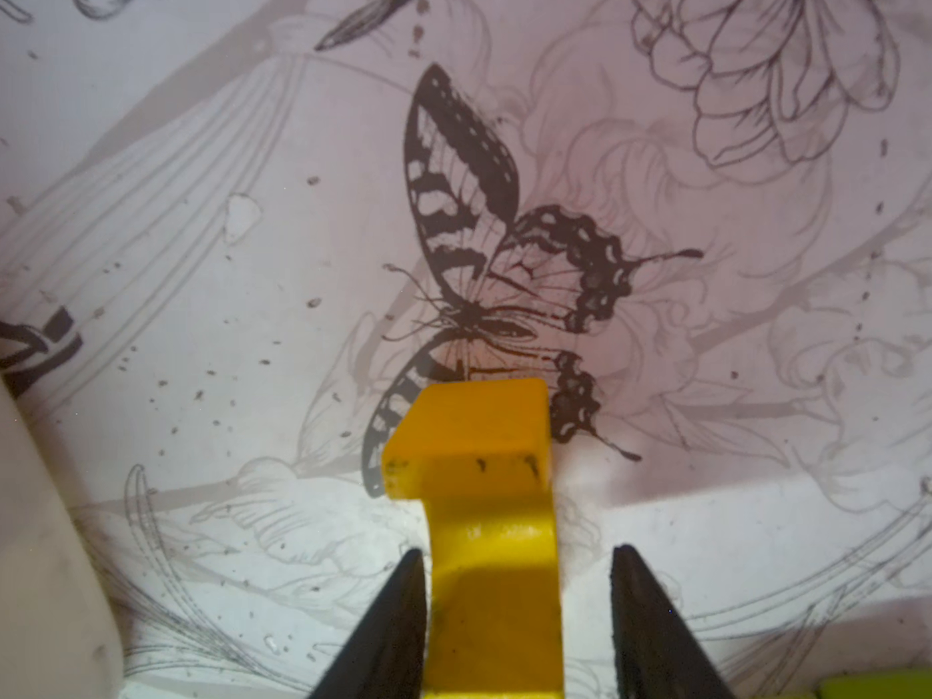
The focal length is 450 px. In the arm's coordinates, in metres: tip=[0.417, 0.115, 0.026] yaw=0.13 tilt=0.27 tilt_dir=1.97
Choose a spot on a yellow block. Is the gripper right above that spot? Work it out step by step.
Yellow block: at (484, 481)
Where the gripper would land: (520, 575)
Gap right in the picture ~ -0.006 m
Gap up in the picture ~ 0.027 m
Picture right, in the arm's axes = (cos(yaw), sin(yaw)) = (cos(0.13), sin(0.13)) = (0.992, 0.130)
Picture up, in the arm's axes = (-sin(yaw), cos(yaw)) = (-0.130, 0.992)
Move = gap right * picture right + gap up * picture up = -0.006 * (0.992, 0.130) + 0.027 * (-0.130, 0.992) = (-0.009, 0.026) m
Target = tip + move = (0.417, 0.115) + (-0.009, 0.026) = (0.408, 0.141) m
Distance to move = sqrt((-0.009)**2 + 0.026**2) = 0.028 m
Lined up (within 0.02 m)? 0.028 >= 0.02, so no
